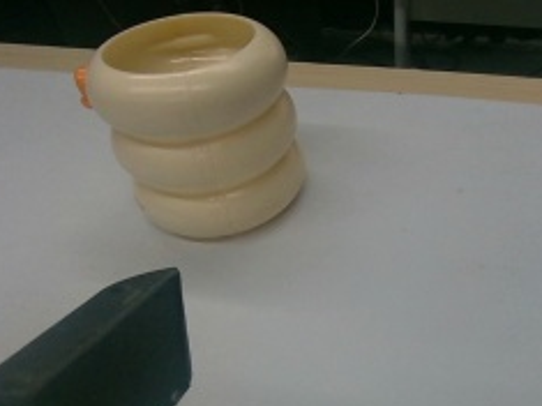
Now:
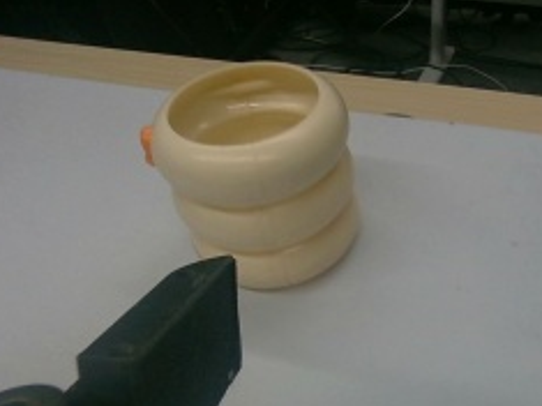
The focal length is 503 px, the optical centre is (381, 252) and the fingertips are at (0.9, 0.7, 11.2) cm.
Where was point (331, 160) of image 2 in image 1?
[269, 97]
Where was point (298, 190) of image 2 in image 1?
[237, 125]
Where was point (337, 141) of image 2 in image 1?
[275, 79]
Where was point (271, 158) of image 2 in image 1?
[205, 87]
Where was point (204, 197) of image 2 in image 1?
[140, 132]
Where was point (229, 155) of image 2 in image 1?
[163, 85]
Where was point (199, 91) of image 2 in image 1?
[141, 41]
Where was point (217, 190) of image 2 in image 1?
[152, 119]
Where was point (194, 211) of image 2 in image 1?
[132, 151]
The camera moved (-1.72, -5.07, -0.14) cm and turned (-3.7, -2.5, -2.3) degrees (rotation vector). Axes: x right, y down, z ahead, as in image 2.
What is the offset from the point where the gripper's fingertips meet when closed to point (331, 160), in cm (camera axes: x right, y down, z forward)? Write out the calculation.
Same point in image 1: (269, 97)
Lens distortion: small
Without the rotation = (269, 97) rotated by (3.7, 2.5, 2.3) degrees = (297, 58)
Shift in y = 58 - 160 = -102 px
Pixels from centre = 58 - 252 = -194 px
Depth = (focal length × move down - pixels from centre × move ahead) / shift = (503 × (-5.07) - (-194) × (-0.14)) / (-102) = (-2550.21 - 27.16) / (-102) = -2577.37 / (-102) = 25.3 cm
Right of the camera = (x - centre x) × depth / focal length = (331 - 381) × 25.3 / 503 = -2.5 cm
Down from the camera = (y - centre y) × depth / focal length = (160 - 252) × 25.3 / 503 = -4.6 cm
Offset = (right, down, depth) - fingertips = (-2.5, -4.6, 25.3) - (0.9, 0.7, 11.2) = (-3.4, -5.3, 14.1) cm
If I closed now, would that point be between the fingertips? no
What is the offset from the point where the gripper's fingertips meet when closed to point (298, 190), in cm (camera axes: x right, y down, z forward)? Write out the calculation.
Same point in image 1: (237, 125)
Lens distortion: small
Without the rotation = (237, 125) rotated by (3.7, 2.5, 2.3) degrees = (264, 86)
Shift in y = 86 - 190 = -104 px
Pixels from centre = 86 - 252 = -166 px
Depth = (focal length × move down - pixels from centre × move ahead) / shift = (503 × (-5.07) - (-166) × (-0.14)) / (-104) = (-2550.21 - 23.24) / (-104) = -2573.45 / (-104) = 24.7 cm
Right of the camera = (x - centre x) × depth / focal length = (298 - 381) × 24.7 / 503 = -4.1 cm
Down from the camera = (y - centre y) × depth / focal length = (190 - 252) × 24.7 / 503 = -3.0 cm
Offset = (right, down, depth) - fingertips = (-4.1, -3.0, 24.7) - (0.9, 0.7, 11.2) = (-5.0, -3.7, 13.5) cm
If I closed now, would that point be between the fingertips? no
